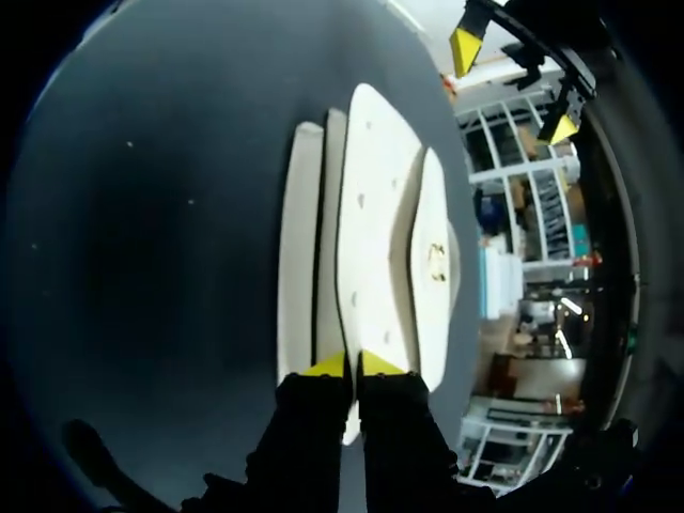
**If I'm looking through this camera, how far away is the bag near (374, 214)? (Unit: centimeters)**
11.1cm.

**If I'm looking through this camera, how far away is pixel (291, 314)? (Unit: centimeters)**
12.8cm.

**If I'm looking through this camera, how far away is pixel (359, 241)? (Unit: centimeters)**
10.3cm.

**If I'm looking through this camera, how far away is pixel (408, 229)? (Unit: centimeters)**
13.3cm.

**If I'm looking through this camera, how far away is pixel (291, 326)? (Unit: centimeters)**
12.7cm.

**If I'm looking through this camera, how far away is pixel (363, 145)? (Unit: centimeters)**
10.4cm.

